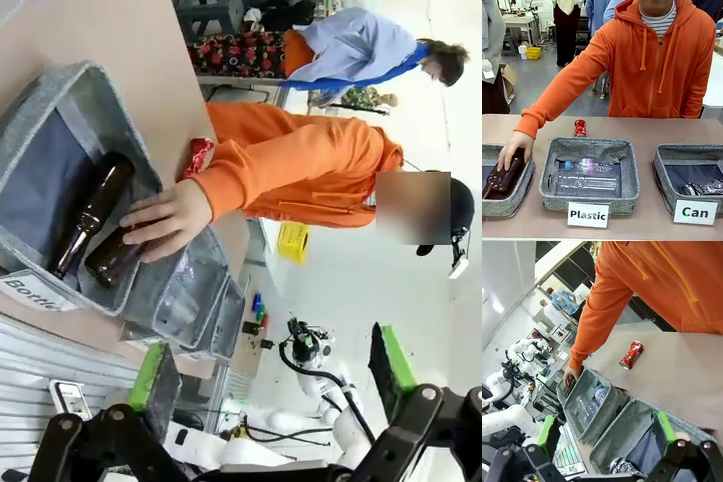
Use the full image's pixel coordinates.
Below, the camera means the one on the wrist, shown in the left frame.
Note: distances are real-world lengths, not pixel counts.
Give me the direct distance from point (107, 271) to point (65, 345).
About 322 mm
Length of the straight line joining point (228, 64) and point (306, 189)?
About 929 mm
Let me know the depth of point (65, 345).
About 687 mm
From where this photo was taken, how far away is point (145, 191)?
About 573 mm
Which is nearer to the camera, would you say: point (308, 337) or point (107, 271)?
Point (107, 271)
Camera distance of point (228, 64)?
About 1667 mm
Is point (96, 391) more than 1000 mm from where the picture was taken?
No
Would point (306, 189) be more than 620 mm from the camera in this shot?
Yes
